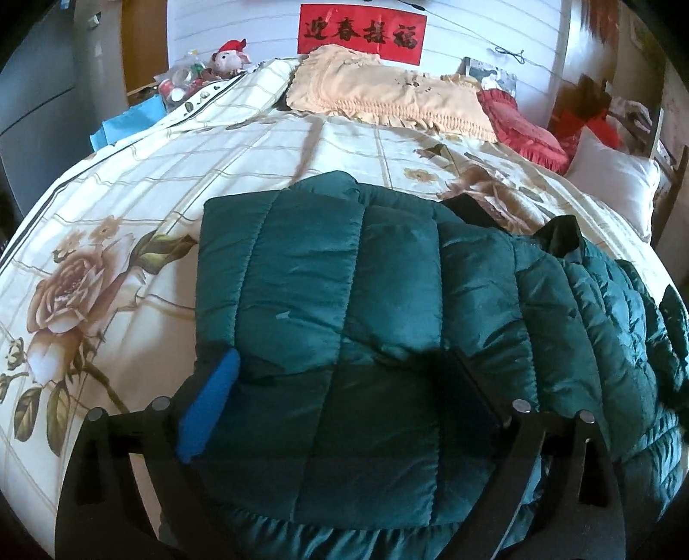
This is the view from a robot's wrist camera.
From where the picture was taken, point (155, 147) is about thirty-eight centimetres away.
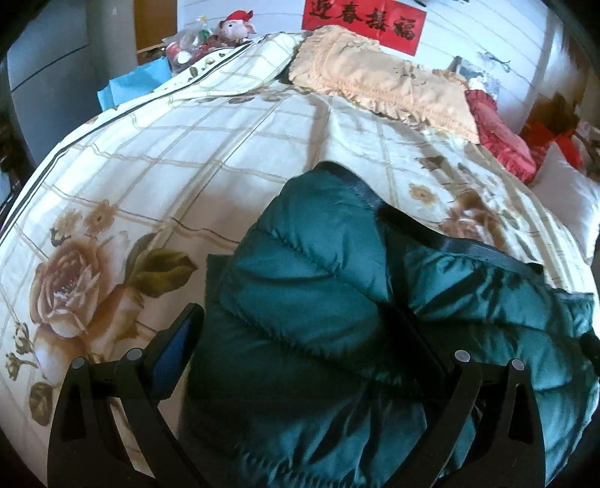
From where the picture was taken, point (349, 244) is about eleven centimetres away.
